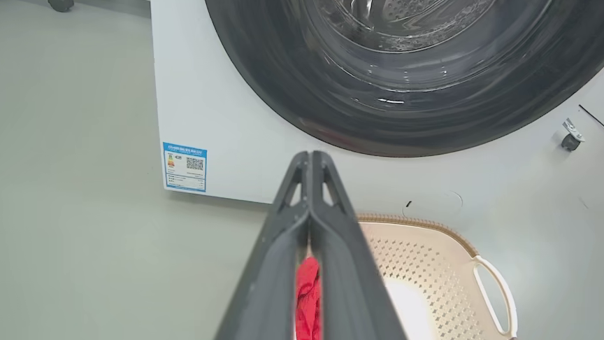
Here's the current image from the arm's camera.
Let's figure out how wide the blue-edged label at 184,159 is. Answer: Around 6.8 cm.
